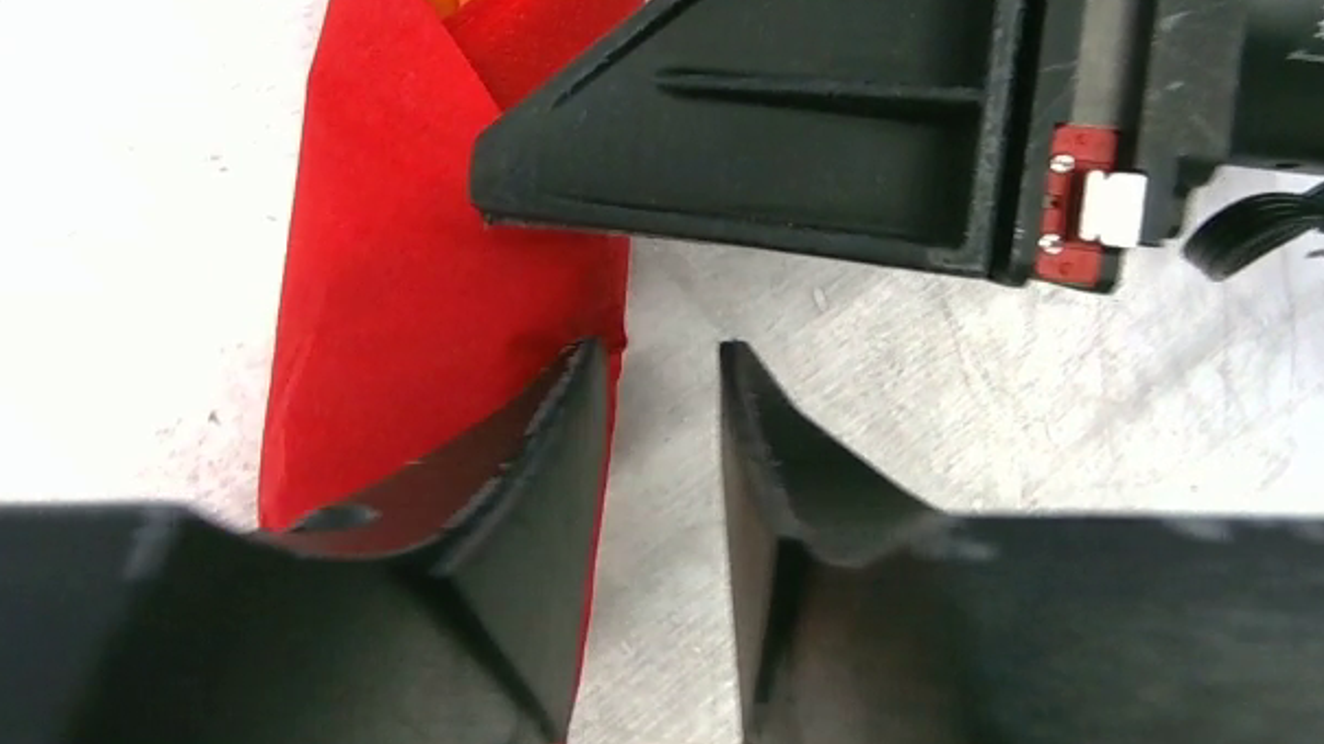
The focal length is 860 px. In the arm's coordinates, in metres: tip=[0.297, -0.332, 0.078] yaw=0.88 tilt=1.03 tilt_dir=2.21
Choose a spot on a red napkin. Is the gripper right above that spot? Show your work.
Red napkin: pixel (423, 318)
Where the gripper would land: (581, 351)
Gap right in the picture: about -0.039 m
Gap up in the picture: about 0.006 m
Picture right, in the arm's axes = (cos(yaw), sin(yaw)) = (cos(0.88), sin(0.88)) = (0.637, 0.771)
Picture up, in the arm's axes = (-sin(yaw), cos(yaw)) = (-0.771, 0.637)
Move = gap right * picture right + gap up * picture up = -0.039 * (0.637, 0.771) + 0.006 * (-0.771, 0.637) = (-0.029, -0.026) m
Target = tip + move = (0.297, -0.332) + (-0.029, -0.026) = (0.268, -0.358) m
Length of the move = sqrt((-0.029)^2 + (-0.026)^2) = 0.039 m
Lined up (within 0.02 m)? 0.039 >= 0.02, so no
